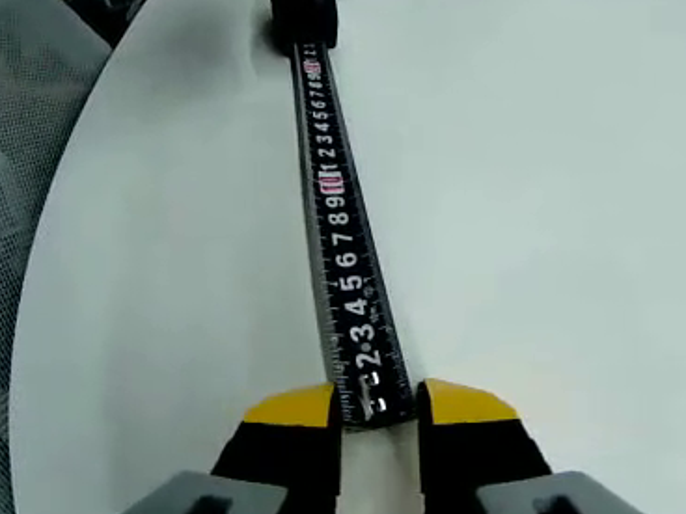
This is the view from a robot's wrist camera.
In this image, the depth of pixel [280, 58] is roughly 253 mm.
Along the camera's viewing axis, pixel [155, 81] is 267 mm out.
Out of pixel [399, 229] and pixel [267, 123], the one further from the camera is pixel [267, 123].
